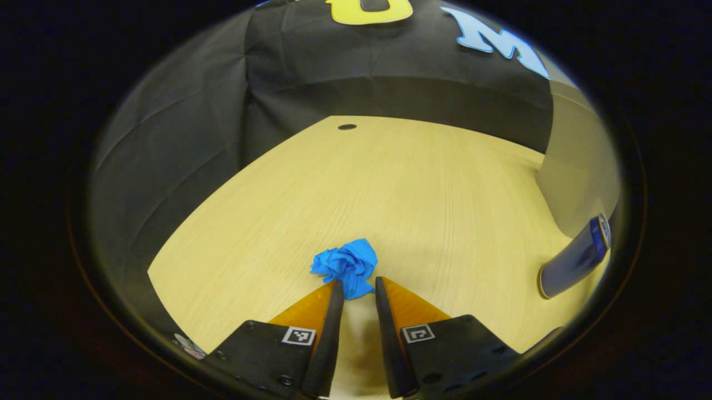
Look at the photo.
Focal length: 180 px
Q1. What's the z-distance of point (277, 226) from the camera in millimeters? A rough figure will do.
A1. 208 mm

Q2. How far back from the lens is point (447, 264) in millimeters? A rough figure will do.
A2. 152 mm

Q3. Measure the straight-line distance from point (481, 280) to point (490, 240). Use millimeters. A rough figure will do.
A3. 60 mm

Q4. depth check: point (481, 280) vs point (286, 225), which is farther
A4. point (286, 225)

Q5. What depth does the camera see point (335, 239) at in millimeters? A rough figure will do.
A5. 188 mm

Q6. Which is the more faraway one, point (502, 195) or point (490, 240)?
A6. point (502, 195)

Q7. How much is the distance from point (447, 264) to point (277, 226) in millimeters? A rough figure will do.
A7. 202 mm

